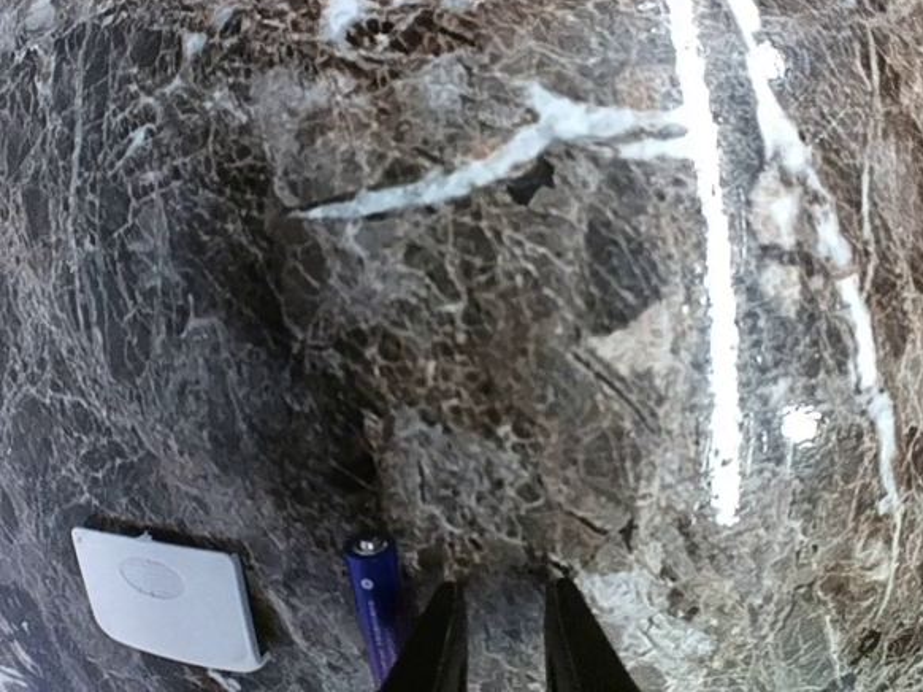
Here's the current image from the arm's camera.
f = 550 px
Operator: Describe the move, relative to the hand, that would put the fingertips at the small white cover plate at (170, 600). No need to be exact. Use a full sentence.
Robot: The fingertips need to go 8 cm left, 1 cm down and 0 cm forward.
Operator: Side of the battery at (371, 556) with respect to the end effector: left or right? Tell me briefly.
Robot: Looks like left.
